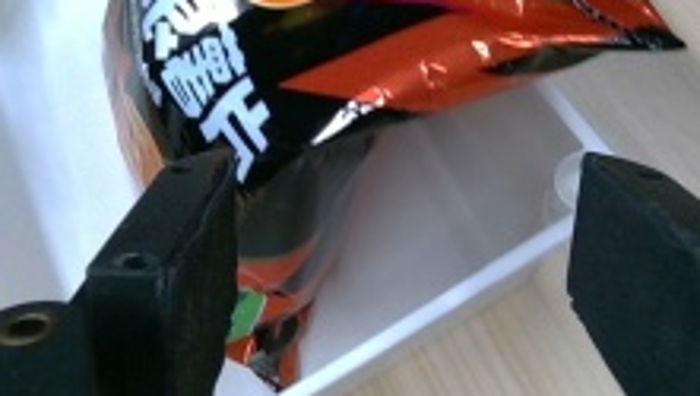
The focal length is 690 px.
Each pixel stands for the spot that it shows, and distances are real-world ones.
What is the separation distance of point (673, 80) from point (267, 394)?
201 millimetres

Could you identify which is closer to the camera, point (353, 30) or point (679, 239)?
point (679, 239)

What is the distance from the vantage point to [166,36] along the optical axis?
0.593 feet

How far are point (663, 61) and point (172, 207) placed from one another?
0.253 metres

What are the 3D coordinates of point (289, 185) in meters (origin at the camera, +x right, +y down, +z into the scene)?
(-0.015, -0.003, 0.169)

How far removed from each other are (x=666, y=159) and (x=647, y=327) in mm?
204

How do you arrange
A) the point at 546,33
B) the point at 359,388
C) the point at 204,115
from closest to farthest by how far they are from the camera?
the point at 546,33, the point at 204,115, the point at 359,388

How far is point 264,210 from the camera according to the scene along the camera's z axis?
0.571 feet

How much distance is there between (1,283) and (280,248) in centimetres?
14.9

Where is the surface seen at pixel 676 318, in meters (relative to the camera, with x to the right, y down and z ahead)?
(0.036, 0.013, 0.077)

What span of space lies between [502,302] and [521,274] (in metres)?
0.058

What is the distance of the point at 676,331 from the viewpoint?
77 mm

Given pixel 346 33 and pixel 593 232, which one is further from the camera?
pixel 346 33

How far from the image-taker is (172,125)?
0.182 metres

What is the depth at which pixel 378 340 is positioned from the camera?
0.183m

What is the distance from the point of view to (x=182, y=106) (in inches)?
6.94

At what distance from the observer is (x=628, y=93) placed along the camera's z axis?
27.8cm

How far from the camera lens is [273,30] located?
166mm

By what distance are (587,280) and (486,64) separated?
0.059 metres

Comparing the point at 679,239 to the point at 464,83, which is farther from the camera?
the point at 464,83

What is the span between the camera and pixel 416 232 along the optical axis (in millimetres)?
273

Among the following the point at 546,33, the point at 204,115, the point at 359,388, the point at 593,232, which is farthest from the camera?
the point at 359,388

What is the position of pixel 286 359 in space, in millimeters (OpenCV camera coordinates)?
(-24, 60, 262)
